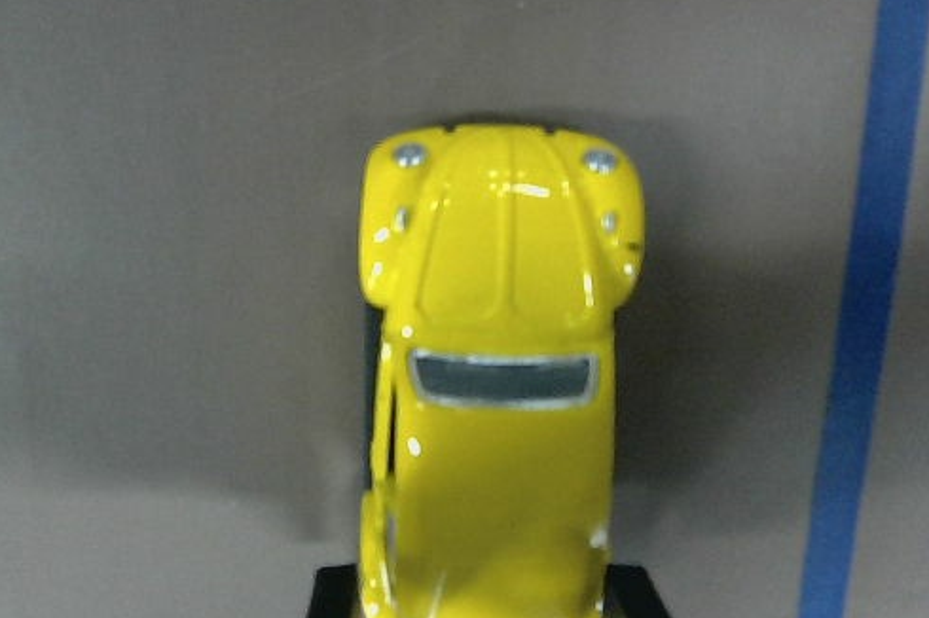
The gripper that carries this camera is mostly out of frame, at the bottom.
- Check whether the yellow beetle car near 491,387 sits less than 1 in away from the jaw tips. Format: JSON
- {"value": false}
